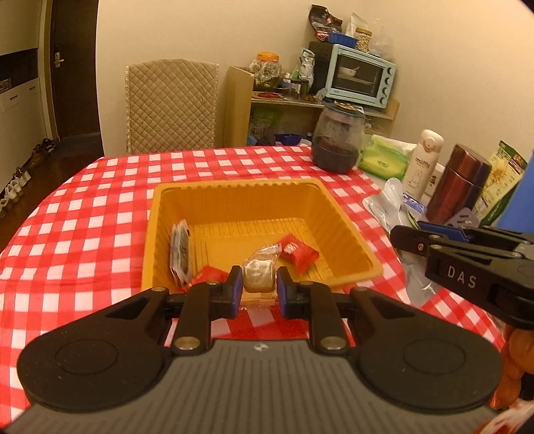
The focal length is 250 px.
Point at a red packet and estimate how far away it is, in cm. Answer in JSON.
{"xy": [298, 255], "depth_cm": 33.3}
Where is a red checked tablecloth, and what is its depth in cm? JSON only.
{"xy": [83, 216], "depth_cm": 36.5}
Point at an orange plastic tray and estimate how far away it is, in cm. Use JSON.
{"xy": [234, 200], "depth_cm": 39.4}
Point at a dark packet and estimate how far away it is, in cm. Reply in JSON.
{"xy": [180, 255], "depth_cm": 28.4}
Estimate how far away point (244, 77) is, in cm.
97.8
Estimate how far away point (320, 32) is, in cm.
106.3
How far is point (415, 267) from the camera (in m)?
0.165
